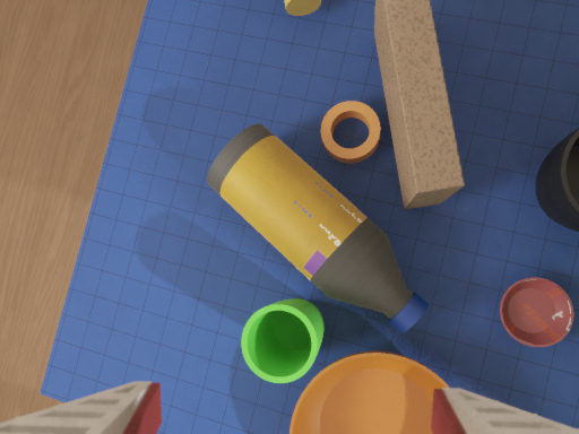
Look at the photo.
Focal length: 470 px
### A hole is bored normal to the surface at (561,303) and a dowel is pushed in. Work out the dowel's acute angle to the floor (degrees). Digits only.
37

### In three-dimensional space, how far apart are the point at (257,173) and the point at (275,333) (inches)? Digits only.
6

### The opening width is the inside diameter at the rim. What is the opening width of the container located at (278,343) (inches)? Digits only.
2

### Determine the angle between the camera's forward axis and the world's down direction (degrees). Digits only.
11

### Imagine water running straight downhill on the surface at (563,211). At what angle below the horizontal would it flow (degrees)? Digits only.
88

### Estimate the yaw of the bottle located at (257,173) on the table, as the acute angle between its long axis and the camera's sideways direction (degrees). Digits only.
43

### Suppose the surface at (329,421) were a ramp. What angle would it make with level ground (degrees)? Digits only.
0

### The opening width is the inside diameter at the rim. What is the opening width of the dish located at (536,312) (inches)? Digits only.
2

